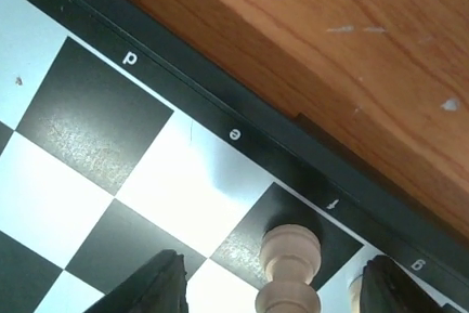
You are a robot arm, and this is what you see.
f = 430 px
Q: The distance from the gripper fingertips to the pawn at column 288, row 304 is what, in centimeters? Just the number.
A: 0.7
